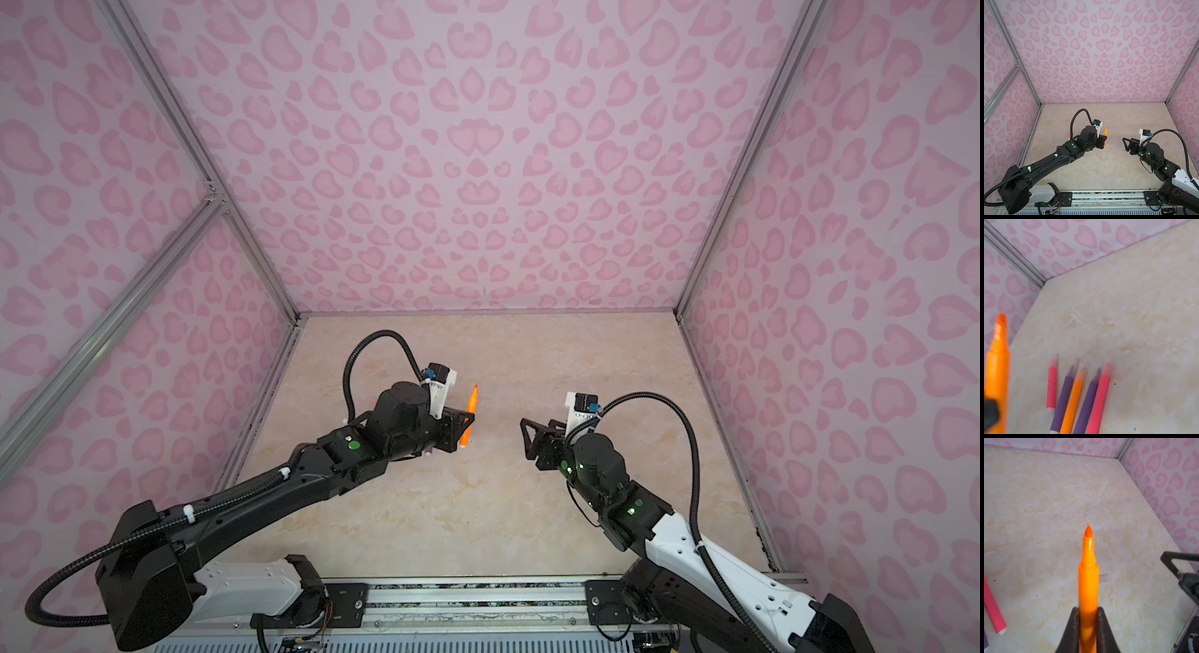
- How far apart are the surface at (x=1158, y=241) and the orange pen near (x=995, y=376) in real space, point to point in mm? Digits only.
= 475
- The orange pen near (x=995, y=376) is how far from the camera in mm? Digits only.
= 184
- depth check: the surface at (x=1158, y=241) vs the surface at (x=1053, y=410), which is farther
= surface at (x=1158, y=241)
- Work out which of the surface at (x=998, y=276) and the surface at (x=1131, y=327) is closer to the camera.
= surface at (x=1131, y=327)
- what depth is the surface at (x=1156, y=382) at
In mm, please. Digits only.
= 338
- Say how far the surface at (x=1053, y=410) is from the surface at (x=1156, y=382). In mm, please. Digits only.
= 209
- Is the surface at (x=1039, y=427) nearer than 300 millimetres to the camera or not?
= no
